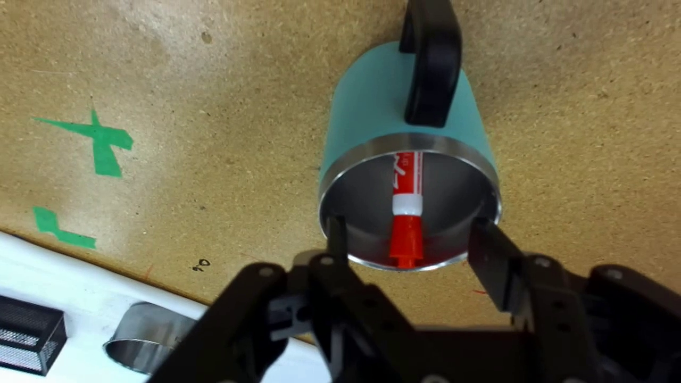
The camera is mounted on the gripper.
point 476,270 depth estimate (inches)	6.5
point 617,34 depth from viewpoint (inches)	8.9
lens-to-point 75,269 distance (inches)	17.7
